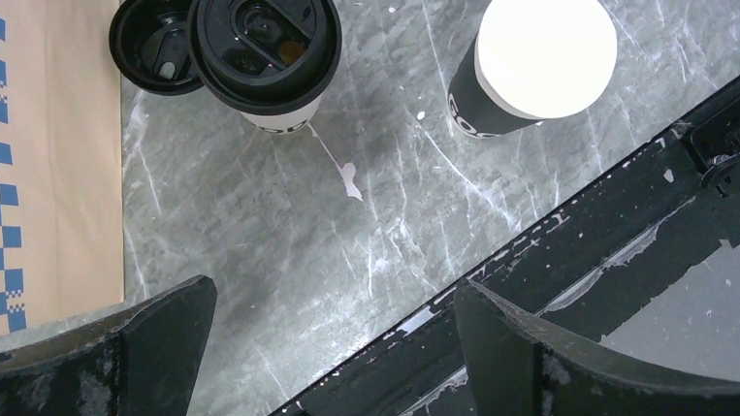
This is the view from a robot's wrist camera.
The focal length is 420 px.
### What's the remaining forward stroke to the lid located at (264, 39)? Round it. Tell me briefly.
15 cm from the fingertips.

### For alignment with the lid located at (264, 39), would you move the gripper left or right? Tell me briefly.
Left.

